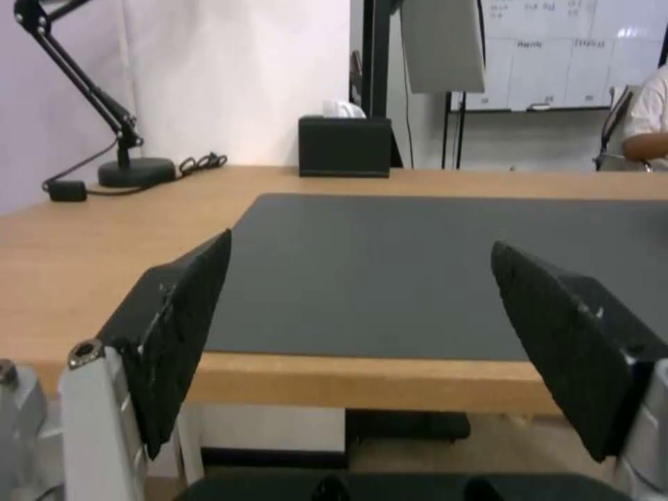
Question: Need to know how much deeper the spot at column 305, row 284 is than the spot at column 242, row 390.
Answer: 8.2 centimeters more distance.

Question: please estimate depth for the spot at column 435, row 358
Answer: It's roughly 26.0 centimeters from the lens.

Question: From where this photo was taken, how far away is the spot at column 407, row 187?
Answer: It's 67.8 centimeters away.

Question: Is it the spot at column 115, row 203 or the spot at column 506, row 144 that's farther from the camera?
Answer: The spot at column 506, row 144, it's more distant.

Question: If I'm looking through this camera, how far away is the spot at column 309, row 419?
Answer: 109.0 centimeters from the camera.

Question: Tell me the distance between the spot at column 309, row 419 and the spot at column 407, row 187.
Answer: Roughly 68.5 centimeters.

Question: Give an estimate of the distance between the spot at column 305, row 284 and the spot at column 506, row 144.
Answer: My estimate is 316.7 centimeters.

